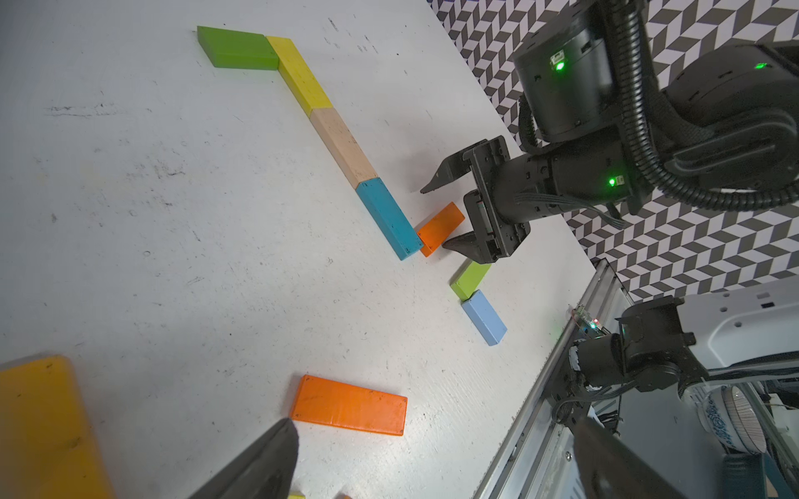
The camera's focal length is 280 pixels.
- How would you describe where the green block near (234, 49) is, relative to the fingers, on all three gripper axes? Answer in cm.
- Left: 18.3 cm / up: 14.1 cm / forward: 27.1 cm.
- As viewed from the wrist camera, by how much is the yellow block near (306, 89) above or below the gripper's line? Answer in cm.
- Up: 11.2 cm.
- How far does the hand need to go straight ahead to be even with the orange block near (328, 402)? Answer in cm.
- 8.1 cm.
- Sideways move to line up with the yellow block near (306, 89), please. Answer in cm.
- Left: 12.7 cm.
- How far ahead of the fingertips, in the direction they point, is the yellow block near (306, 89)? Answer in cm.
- 29.7 cm.
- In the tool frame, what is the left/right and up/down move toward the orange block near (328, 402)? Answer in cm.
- Left: 7.0 cm / down: 9.3 cm.
